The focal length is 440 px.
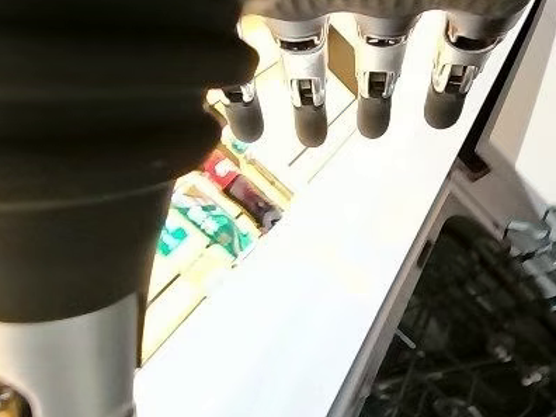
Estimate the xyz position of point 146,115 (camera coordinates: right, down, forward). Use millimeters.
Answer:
(-16, -11, 59)

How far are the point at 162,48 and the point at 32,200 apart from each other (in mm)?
23

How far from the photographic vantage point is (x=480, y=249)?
395 mm

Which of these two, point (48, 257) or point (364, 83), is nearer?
point (48, 257)

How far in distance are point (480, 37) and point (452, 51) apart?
0.016 m

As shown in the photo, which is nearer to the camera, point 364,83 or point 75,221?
point 75,221

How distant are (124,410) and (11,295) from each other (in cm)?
2.9

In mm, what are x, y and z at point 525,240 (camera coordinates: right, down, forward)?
(209, 27, 357)

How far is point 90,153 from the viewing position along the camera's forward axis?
5.4 cm

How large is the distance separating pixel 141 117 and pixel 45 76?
0.45 inches

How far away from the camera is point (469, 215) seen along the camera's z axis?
407 millimetres

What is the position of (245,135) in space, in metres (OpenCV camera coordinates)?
(-0.013, -0.030, 0.188)

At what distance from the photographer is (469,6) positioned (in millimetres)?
89

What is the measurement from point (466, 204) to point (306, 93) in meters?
0.293

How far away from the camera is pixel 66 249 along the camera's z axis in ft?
0.187

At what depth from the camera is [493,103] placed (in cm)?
43.3

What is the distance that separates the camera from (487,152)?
1.308 feet

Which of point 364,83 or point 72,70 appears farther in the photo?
point 364,83

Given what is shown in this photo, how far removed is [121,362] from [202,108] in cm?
4.0

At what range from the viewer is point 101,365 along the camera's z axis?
0.217 ft

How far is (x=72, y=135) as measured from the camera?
0.176 feet
